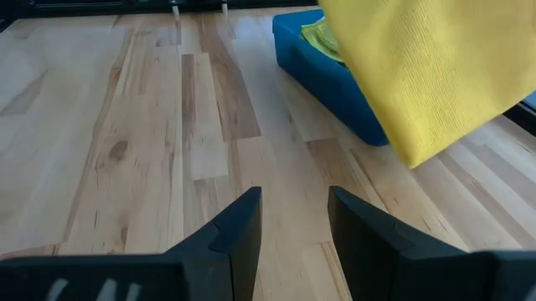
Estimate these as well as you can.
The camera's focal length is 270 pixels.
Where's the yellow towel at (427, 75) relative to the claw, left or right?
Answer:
right
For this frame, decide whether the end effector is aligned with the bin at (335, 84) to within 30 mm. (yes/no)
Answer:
no
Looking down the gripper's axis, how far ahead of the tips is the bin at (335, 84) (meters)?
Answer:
0.224 m
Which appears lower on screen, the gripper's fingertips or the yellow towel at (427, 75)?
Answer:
the gripper's fingertips
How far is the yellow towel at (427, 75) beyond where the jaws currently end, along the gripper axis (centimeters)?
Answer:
11.0 cm
